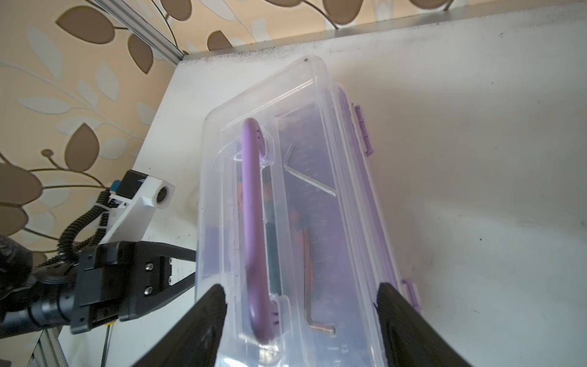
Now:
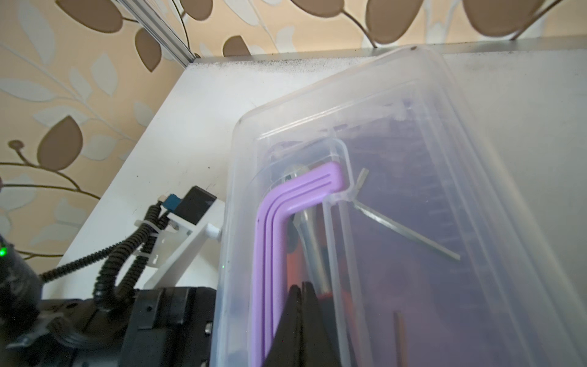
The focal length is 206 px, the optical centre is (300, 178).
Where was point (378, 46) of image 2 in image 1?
[339, 27]
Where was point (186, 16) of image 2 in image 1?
[170, 18]
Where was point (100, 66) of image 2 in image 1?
[102, 75]
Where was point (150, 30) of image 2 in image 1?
[140, 35]
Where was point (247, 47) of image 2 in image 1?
[228, 40]
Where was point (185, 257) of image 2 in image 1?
moved
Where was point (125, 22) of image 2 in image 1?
[116, 31]
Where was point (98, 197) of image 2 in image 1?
hidden
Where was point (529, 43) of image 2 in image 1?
[458, 11]
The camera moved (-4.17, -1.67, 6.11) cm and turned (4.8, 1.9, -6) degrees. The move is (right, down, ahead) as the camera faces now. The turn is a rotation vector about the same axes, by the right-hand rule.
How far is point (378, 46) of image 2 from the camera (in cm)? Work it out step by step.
Match in image 1: (339, 27)
Lens distortion: small, but non-square pixels can throw off triangulation
Depth by eye: about 31.8 cm
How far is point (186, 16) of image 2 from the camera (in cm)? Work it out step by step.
Match in image 1: (170, 18)
Lens distortion: small, but non-square pixels can throw off triangulation
Depth by eye: about 44.8 cm
